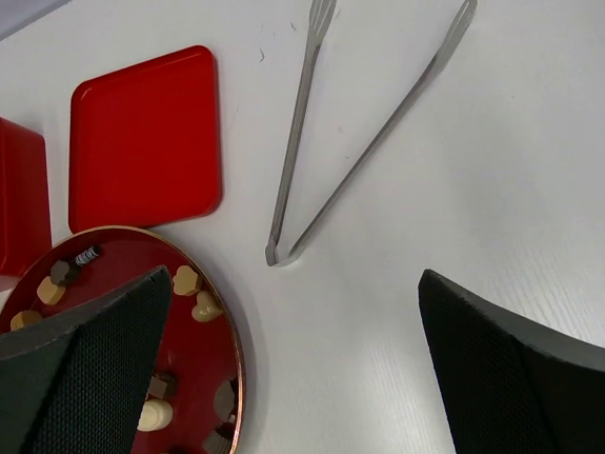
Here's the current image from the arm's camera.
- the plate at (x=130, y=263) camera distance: 41.5 centimetres
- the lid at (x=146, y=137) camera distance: 44.1 centimetres
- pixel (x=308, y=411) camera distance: 33.5 centimetres
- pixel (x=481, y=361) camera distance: 10.0 centimetres
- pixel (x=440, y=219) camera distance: 33.1 centimetres
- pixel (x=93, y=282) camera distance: 42.6 centimetres
